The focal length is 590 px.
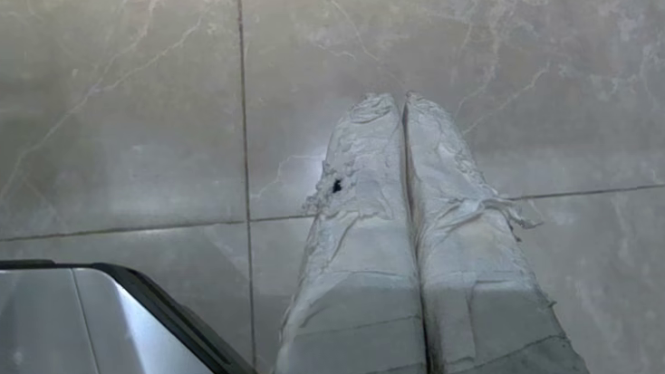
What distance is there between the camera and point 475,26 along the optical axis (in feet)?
2.310

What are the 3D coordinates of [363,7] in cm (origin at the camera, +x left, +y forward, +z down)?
(-3.9, 71.6, -22.3)

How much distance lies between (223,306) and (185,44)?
0.321m

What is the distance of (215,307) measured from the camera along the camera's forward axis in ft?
2.218

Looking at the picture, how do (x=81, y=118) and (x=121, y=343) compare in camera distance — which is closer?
(x=121, y=343)

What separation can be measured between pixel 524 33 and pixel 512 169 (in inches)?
6.72

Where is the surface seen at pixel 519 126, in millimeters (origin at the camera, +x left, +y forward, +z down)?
(-220, 681, -72)

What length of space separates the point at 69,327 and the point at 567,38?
0.611m

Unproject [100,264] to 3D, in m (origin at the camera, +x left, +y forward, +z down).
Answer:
(0.183, 0.472, 0.061)

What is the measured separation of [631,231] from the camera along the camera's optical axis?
655 mm

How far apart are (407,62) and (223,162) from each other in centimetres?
25.0

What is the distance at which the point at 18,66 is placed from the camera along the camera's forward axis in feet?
2.417

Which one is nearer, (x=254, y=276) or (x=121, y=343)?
(x=121, y=343)

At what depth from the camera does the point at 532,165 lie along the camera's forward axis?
673 mm

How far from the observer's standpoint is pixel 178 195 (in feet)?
2.288

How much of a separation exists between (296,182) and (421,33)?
0.237 meters

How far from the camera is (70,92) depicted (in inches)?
28.59

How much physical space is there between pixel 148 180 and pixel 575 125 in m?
0.508

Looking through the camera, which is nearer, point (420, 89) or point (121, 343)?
point (121, 343)

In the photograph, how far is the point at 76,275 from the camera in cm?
45.5

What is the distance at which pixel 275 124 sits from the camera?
70.1 centimetres
